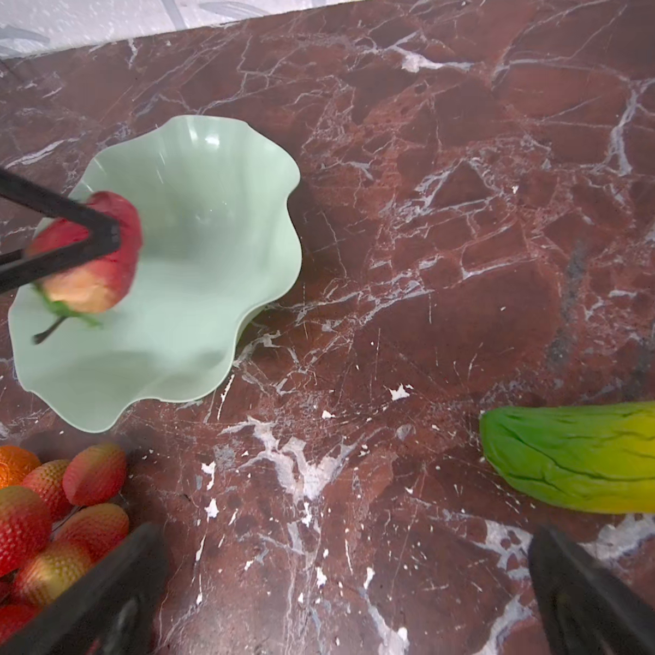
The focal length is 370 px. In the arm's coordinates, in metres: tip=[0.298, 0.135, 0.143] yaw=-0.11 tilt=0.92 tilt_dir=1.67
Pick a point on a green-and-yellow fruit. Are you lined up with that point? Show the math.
Green-and-yellow fruit: pixel (638, 459)
Going straight down, the gripper lands at: (402, 520)
Error right in the picture ~ 0.110 m
Error up in the picture ~ 0.023 m
Picture right, in the arm's axes = (cos(yaw), sin(yaw)) = (cos(-0.11), sin(-0.11)) = (0.994, -0.110)
Picture up, in the arm's axes = (-sin(yaw), cos(yaw)) = (0.110, 0.994)
Move = error right * picture right + error up * picture up = 0.110 * (0.994, -0.110) + 0.023 * (0.110, 0.994) = (0.112, 0.011) m
Target = tip + move = (0.298, 0.135) + (0.112, 0.011) = (0.410, 0.146) m
Distance to move = sqrt(0.112**2 + 0.011**2) = 0.113 m
Lined up (within 0.02 m)? 0.113 >= 0.02, so no
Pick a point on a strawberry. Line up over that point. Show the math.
Strawberry: pixel (99, 290)
Going straight down, the gripper lands at: (402, 520)
Error right in the picture ~ -0.147 m
Error up in the picture ~ 0.111 m
Picture right, in the arm's axes = (cos(yaw), sin(yaw)) = (cos(-0.11), sin(-0.11)) = (0.994, -0.110)
Picture up, in the arm's axes = (-sin(yaw), cos(yaw)) = (0.110, 0.994)
Move = error right * picture right + error up * picture up = -0.147 * (0.994, -0.110) + 0.111 * (0.110, 0.994) = (-0.134, 0.127) m
Target = tip + move = (0.298, 0.135) + (-0.134, 0.127) = (0.164, 0.262) m
Distance to move = sqrt((-0.134)**2 + 0.127**2) = 0.185 m
Lined up already (within 0.02 m)? 0.185 >= 0.02, so no
